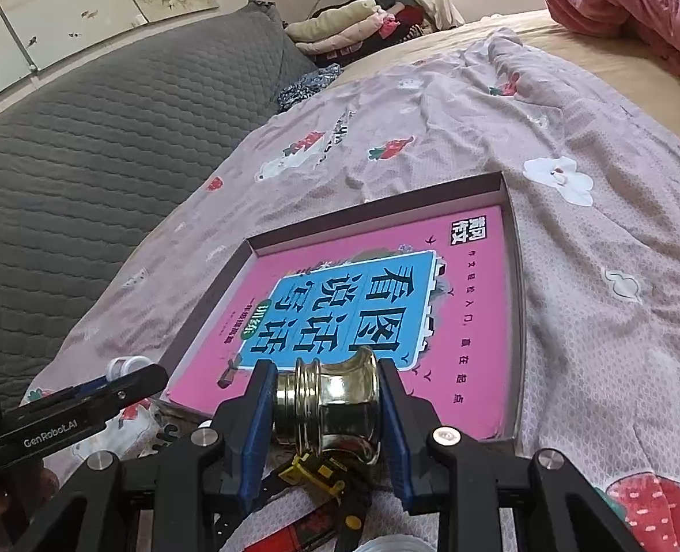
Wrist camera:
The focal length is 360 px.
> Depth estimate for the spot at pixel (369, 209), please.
34.3 centimetres.
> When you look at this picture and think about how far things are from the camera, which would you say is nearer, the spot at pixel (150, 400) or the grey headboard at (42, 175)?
The spot at pixel (150, 400).
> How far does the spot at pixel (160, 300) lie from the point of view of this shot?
47.2 centimetres.
